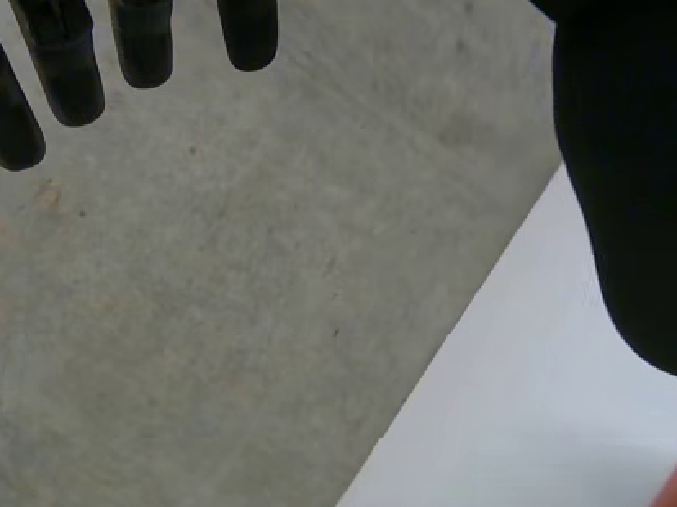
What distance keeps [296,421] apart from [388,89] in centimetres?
34.6

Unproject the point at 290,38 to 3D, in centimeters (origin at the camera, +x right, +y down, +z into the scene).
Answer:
(-4.9, -20.9, 64.6)

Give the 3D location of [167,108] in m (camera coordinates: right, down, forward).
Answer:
(-0.166, -0.140, 0.623)

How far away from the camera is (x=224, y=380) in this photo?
632mm

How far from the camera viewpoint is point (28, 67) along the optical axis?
0.598 metres

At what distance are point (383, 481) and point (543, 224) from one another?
0.283 metres

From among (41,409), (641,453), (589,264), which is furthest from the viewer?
(41,409)

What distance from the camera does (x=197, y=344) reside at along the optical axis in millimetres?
627

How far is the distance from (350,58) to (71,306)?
369 mm

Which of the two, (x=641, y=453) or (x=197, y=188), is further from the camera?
(x=197, y=188)

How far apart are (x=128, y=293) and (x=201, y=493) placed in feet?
0.713

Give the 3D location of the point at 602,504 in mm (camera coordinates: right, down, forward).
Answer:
(134, 128, 330)

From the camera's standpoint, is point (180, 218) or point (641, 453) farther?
point (180, 218)

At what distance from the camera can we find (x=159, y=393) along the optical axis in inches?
24.42

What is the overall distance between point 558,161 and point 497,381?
0.939ft

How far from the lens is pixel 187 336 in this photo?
626 millimetres

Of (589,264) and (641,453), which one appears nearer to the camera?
(641,453)

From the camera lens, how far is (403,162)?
0.666 m

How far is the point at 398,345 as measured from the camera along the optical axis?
66.5 centimetres

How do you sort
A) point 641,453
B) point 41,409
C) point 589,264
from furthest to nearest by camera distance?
point 41,409 > point 589,264 > point 641,453

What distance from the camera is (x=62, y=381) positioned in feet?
1.977

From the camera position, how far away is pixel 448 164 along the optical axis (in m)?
0.675

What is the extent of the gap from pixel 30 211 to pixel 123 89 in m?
0.149
